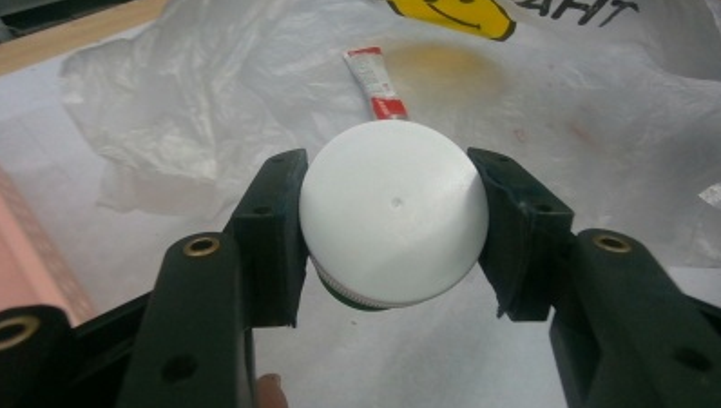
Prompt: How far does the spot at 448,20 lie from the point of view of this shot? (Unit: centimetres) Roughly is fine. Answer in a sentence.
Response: Seen from the camera, the spot at 448,20 lies at a depth of 32 cm.

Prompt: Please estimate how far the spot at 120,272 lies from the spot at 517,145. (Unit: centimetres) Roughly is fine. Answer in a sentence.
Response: The Euclidean distance from the spot at 120,272 to the spot at 517,145 measures 26 cm.

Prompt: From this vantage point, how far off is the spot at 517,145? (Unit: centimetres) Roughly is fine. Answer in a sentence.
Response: Looking through the camera, the spot at 517,145 is about 28 cm away.

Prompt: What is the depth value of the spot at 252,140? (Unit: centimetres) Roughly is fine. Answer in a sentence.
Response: The spot at 252,140 lies at roughly 27 cm from the camera.

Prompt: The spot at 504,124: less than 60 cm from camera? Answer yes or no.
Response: Yes

